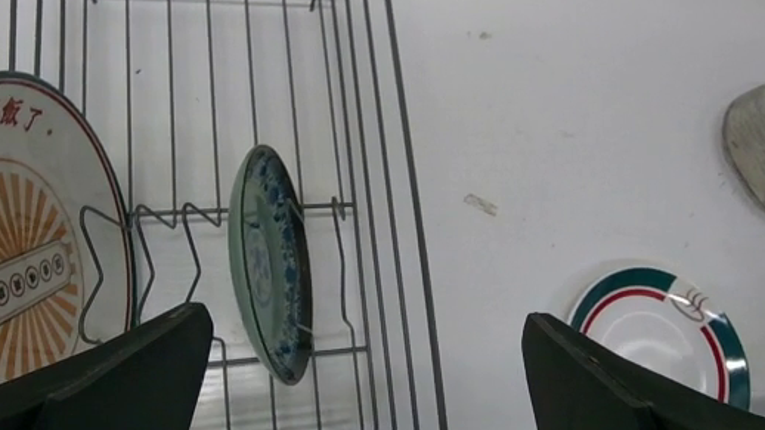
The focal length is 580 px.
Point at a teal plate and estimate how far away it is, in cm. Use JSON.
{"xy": [273, 266], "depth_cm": 39.8}
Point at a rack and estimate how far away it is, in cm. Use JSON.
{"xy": [211, 87], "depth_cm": 46.2}
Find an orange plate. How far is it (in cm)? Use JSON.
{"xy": [18, 241], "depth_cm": 30.2}
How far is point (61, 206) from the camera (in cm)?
34.6
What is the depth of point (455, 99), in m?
0.51
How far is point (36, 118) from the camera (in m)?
0.32
